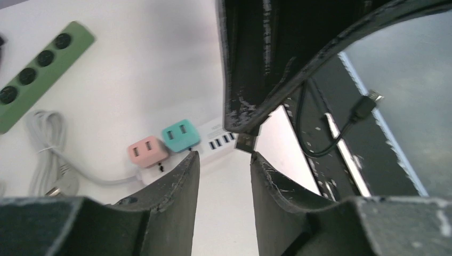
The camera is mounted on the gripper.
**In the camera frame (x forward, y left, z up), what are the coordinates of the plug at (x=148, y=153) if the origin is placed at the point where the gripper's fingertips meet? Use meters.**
(0.144, 0.100, -0.014)

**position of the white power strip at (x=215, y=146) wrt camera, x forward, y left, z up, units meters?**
(0.334, 0.017, -0.026)

